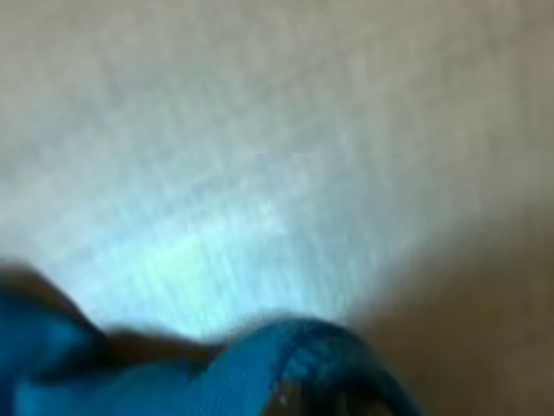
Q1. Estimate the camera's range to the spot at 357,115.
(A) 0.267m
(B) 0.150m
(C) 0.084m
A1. B

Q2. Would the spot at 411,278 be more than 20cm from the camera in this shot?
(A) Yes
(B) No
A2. B

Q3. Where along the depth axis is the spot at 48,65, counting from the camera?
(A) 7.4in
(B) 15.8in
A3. A

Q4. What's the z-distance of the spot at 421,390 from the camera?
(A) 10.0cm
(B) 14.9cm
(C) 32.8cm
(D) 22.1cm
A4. B

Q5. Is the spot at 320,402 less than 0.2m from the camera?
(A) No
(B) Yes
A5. B

